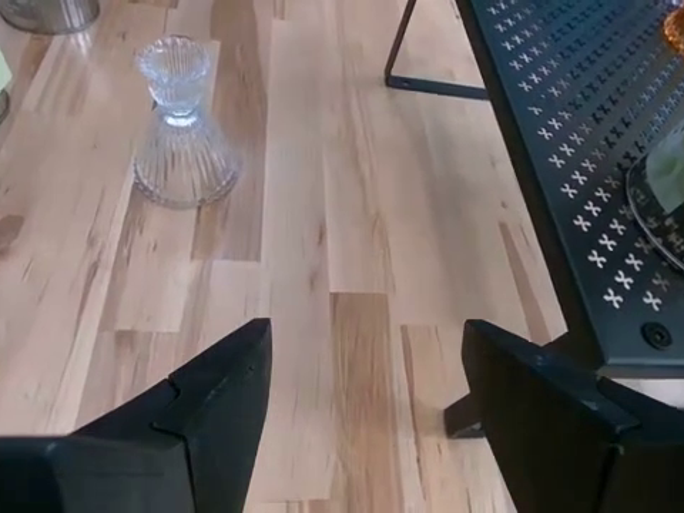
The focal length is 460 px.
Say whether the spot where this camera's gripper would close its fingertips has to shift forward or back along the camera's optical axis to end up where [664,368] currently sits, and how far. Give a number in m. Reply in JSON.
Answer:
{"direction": "forward", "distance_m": 0.042}

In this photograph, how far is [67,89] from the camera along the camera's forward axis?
0.343 meters

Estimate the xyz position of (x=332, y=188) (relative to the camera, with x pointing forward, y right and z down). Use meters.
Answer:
(0.344, -0.007, -0.051)

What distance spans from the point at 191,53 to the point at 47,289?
159 mm

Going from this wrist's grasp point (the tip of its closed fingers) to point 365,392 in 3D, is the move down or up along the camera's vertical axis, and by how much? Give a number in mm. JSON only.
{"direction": "down", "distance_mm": 60}

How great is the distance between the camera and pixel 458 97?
1.437ft

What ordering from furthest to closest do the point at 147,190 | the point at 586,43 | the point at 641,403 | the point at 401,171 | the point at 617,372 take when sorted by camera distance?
the point at 401,171 > the point at 147,190 > the point at 586,43 > the point at 617,372 > the point at 641,403

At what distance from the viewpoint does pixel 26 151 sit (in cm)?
30.6

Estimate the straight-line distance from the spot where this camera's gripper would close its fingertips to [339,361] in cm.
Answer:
16.9

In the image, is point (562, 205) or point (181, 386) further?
point (562, 205)

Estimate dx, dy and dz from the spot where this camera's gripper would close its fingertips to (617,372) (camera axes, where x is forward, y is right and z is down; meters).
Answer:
(0.042, 0.083, 0.019)

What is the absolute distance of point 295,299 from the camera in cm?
28.8

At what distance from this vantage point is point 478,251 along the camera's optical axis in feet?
1.117

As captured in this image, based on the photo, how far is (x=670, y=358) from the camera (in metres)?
0.151

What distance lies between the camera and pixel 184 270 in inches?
11.15

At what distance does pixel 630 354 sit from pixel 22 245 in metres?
0.313

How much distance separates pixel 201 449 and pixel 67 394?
0.708ft

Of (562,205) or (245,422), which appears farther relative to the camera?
(562,205)

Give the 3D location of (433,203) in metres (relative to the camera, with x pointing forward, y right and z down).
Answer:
(0.357, 0.071, -0.041)

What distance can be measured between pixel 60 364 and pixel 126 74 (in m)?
0.242

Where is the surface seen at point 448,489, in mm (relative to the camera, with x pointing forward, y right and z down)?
(246, 57, 125)

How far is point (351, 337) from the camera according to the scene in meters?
0.282

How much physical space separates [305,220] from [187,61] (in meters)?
0.125

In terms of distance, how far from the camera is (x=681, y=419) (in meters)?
0.061

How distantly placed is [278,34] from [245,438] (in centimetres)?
43.1

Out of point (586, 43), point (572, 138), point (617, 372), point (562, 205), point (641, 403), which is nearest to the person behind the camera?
point (641, 403)
